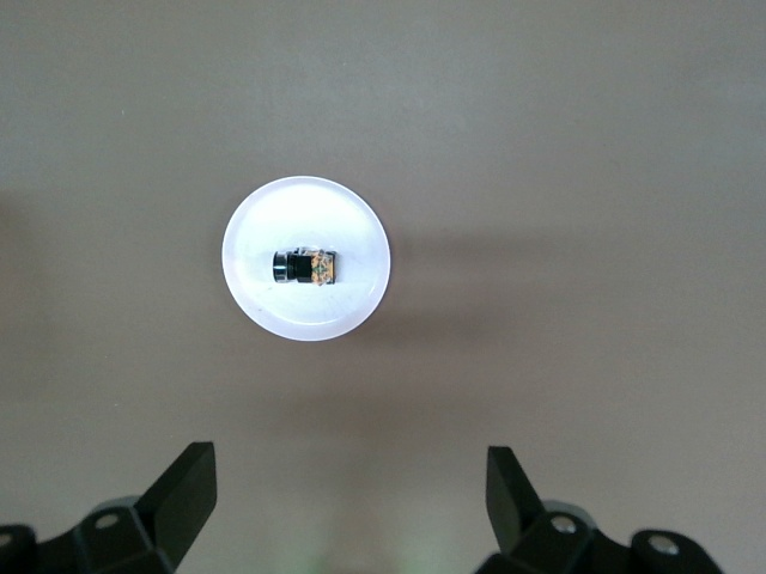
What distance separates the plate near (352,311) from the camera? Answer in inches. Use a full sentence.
Measured from the camera, the plate near (352,311) is 21.1 inches away.

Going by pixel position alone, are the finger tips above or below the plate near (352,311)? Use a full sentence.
The finger tips appear below the plate near (352,311) in the picture.

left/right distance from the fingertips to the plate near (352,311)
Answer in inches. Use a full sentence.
The horizontal offset in the image from the tool tip to the plate near (352,311) is 1.0 inches to the left.

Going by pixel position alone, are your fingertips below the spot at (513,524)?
No.

